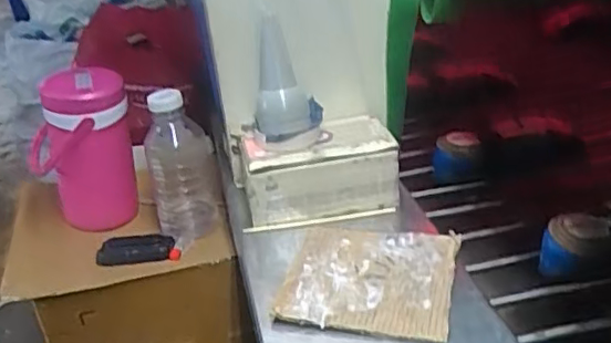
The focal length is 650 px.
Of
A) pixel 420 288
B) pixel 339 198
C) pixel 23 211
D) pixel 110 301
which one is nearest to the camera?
pixel 420 288

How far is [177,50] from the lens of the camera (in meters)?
1.12

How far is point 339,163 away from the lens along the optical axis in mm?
813

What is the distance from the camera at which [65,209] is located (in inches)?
41.76

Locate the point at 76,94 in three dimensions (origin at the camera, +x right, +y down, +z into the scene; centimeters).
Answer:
(-32.3, -10.9, 92.1)

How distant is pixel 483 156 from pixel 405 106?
0.22 meters

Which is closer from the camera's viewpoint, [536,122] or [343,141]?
[343,141]

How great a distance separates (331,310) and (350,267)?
77 millimetres

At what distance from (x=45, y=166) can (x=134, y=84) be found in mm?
222

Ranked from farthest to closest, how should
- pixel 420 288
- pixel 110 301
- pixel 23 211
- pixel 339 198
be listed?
pixel 23 211, pixel 110 301, pixel 339 198, pixel 420 288

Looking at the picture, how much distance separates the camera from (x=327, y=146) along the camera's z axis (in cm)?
82.9

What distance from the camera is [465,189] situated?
3.168 ft

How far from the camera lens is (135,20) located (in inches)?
45.15

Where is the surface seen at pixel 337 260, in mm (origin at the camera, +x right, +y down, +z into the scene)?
(36, 102, 744)

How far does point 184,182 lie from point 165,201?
4.2 cm

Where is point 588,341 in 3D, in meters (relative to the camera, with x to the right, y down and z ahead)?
(0.296, 0.178, 0.680)

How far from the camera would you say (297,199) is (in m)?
0.82

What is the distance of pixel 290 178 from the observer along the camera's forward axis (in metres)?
0.81

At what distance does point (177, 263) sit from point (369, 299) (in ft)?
1.17

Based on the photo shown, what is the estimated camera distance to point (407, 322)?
0.64 meters

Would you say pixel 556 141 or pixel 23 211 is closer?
pixel 556 141

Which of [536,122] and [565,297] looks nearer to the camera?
[565,297]

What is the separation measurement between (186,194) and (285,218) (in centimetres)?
22.9
